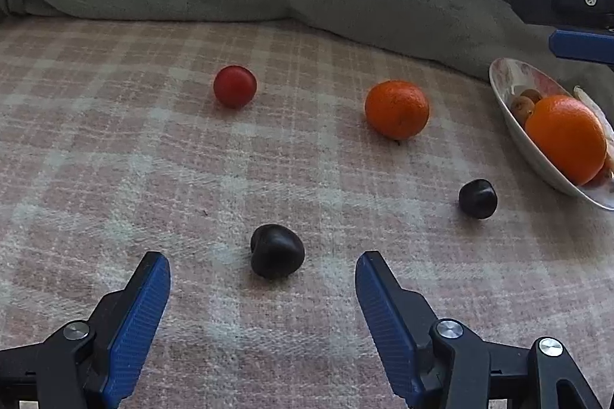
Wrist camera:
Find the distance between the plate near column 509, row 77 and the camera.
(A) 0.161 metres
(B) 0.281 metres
B

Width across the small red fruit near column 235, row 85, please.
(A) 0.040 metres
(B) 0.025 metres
B

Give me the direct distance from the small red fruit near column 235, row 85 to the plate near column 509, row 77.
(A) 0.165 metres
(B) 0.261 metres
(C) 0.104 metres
B

